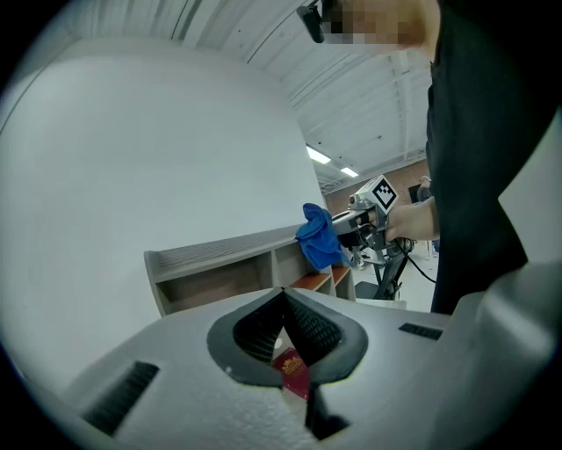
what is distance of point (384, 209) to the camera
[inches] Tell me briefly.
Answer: Relative to the camera, point (384, 209) sits at a depth of 9.3 inches.
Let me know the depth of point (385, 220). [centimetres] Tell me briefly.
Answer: The range from the camera to point (385, 220) is 23.9 centimetres.
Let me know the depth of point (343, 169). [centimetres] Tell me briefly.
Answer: From where the picture was taken, point (343, 169) is about 375.8 centimetres away.
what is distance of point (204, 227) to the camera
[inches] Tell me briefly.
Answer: Looking through the camera, point (204, 227) is about 15.5 inches away.
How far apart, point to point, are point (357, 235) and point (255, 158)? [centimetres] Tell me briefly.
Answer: The vector from point (357, 235) to point (255, 158) has a length of 55.7 centimetres.
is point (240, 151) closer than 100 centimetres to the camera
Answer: yes
